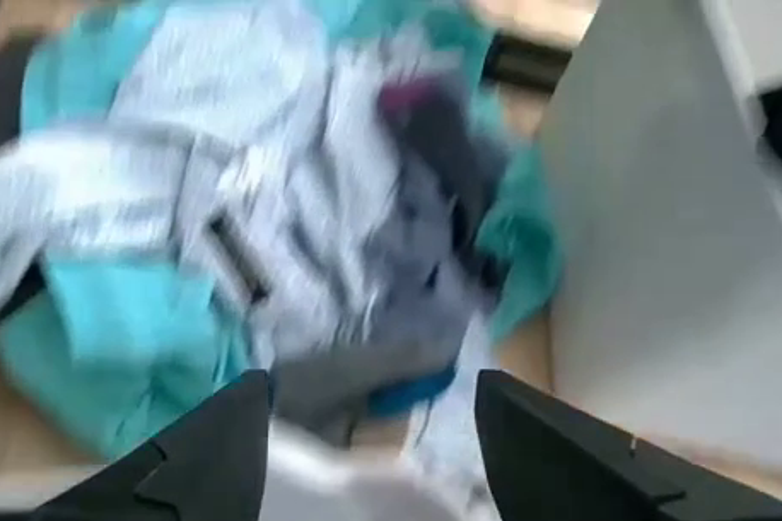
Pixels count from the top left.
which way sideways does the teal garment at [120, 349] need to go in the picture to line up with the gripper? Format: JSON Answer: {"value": "right"}
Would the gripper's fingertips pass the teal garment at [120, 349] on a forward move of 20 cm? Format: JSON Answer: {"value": true}
